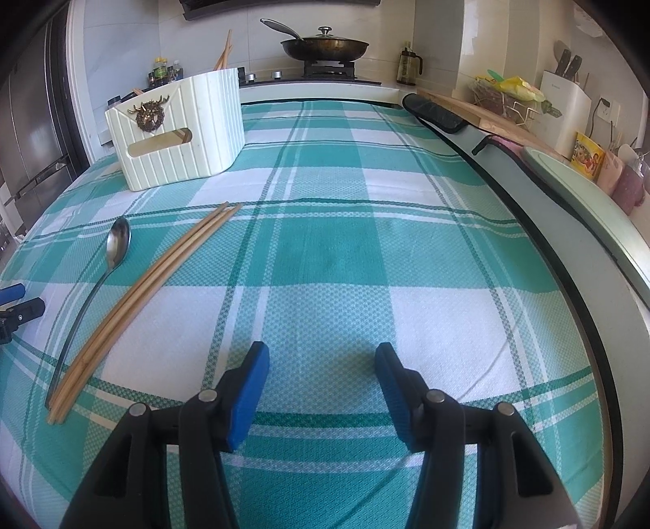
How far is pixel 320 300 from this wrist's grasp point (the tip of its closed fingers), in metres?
0.030

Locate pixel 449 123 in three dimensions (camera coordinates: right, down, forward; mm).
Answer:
(217, -267, 317)

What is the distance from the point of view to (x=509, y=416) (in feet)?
0.184

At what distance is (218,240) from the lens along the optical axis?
0.594 ft

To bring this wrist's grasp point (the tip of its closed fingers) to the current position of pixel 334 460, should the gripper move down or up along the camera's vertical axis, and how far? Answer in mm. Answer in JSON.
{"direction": "down", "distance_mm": 42}

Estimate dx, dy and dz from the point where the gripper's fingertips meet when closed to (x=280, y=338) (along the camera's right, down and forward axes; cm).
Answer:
(-2.3, -0.6, 0.1)

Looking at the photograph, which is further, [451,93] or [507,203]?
[451,93]

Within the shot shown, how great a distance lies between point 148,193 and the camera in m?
0.244

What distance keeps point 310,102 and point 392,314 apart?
2.058ft

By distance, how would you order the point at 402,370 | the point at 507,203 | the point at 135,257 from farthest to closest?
the point at 507,203, the point at 135,257, the point at 402,370

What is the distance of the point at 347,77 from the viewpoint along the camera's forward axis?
65.6 centimetres

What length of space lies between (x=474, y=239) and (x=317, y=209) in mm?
140

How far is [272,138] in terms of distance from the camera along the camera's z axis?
1.115ft

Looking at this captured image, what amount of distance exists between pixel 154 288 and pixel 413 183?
0.261 m

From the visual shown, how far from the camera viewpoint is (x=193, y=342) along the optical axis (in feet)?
0.412

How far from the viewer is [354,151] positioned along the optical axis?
29.6cm

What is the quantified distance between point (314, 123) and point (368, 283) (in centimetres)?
38.0

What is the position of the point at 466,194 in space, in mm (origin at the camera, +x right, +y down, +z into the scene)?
(165, -99, 236)

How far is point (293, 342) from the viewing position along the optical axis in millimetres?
129

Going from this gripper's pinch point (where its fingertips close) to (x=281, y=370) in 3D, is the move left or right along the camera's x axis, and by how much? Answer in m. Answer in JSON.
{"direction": "left", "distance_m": 0.021}

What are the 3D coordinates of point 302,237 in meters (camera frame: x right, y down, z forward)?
(-0.013, -0.033, 0.182)

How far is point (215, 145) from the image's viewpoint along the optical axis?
23.1 cm

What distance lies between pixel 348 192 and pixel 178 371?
20.1cm

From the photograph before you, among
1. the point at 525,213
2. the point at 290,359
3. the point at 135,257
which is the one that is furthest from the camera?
the point at 525,213

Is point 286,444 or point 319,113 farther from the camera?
point 319,113
